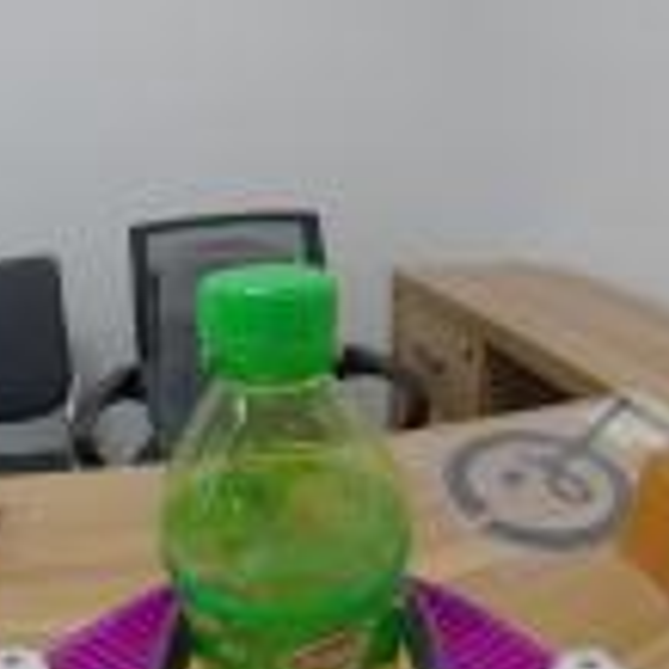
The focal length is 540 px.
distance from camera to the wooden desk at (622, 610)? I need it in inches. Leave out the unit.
9.7
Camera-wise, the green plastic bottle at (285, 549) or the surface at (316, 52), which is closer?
green plastic bottle at (285, 549)
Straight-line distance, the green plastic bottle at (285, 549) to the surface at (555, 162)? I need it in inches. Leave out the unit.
54.3
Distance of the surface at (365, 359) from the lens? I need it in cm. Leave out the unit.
107.1
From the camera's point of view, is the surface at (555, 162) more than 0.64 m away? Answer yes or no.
Yes
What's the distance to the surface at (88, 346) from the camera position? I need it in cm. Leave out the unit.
143.7
